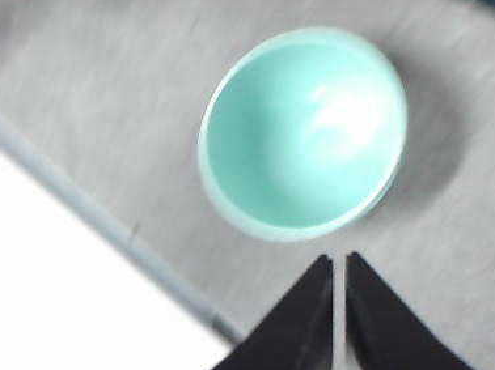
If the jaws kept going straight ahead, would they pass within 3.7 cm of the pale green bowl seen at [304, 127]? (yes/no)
No
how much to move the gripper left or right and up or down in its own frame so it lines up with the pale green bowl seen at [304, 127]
It's 0.021 m to the left and 0.064 m down in the gripper's frame.
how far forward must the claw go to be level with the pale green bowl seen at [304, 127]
Roughly 0.255 m ahead of the tips.
